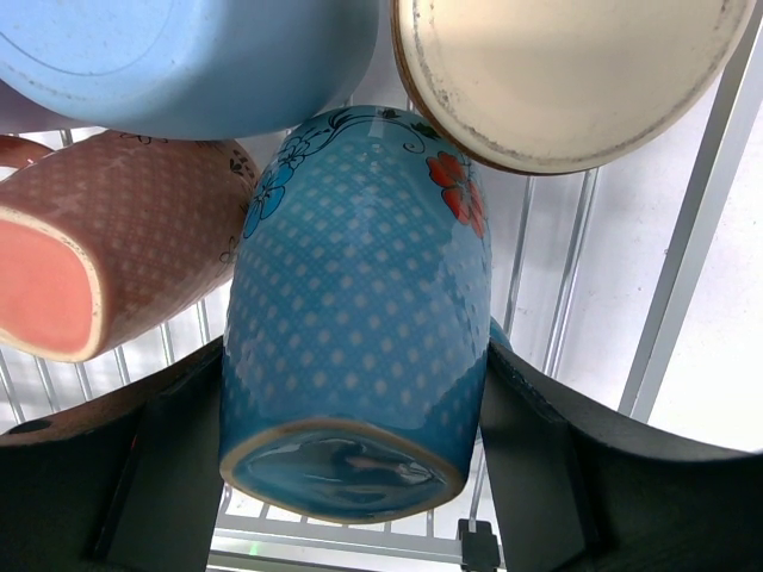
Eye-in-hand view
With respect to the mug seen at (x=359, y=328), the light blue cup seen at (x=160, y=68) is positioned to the left in the frame.
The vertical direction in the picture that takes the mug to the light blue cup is up.
